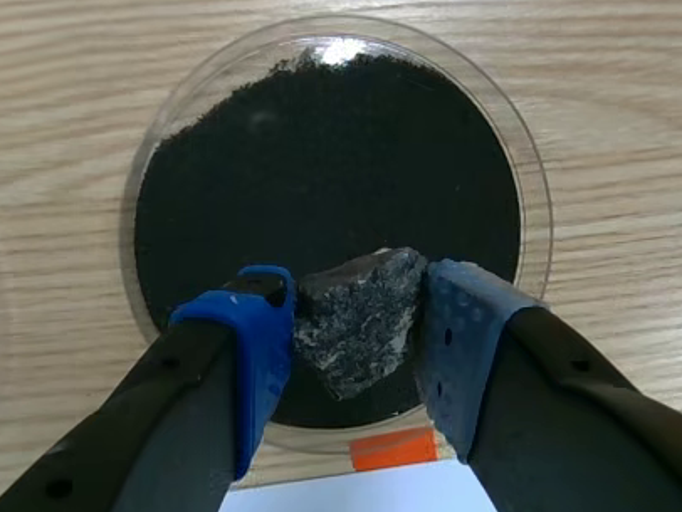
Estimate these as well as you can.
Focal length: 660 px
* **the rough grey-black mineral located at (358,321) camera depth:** 132 mm
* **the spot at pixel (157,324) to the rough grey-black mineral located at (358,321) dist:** 44 mm
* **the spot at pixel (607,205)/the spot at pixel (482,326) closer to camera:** The spot at pixel (482,326)
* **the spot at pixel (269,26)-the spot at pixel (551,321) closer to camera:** The spot at pixel (551,321)
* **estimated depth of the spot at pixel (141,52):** 138 mm
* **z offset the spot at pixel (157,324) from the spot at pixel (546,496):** 42 mm
